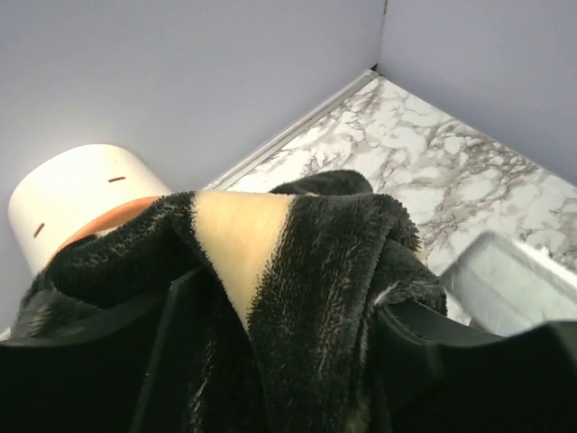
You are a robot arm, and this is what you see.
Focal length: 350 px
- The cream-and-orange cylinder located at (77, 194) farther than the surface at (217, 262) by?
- ~0.355 m
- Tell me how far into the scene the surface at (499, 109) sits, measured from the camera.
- ~0.766 m
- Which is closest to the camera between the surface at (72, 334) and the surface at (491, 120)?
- The surface at (72, 334)
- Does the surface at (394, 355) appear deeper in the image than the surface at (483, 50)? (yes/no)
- No
